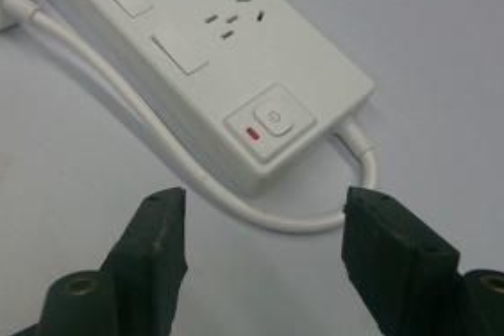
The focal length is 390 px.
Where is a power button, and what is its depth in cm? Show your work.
Position in the image: (270, 113)
Edges: (261, 104), (289, 131)
Size in pixels = √((289 - 261)² + (131 - 104)²) = 39 px
Real size ≈ 1.9 cm
Distance = focal length × real size / size in pixels = 390 × 1.9 / 39 = 19.0 cm
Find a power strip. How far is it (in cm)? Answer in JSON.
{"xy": [260, 88], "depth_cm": 18.9}
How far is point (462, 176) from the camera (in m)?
0.215
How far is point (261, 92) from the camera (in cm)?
18.8
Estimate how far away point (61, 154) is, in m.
0.190
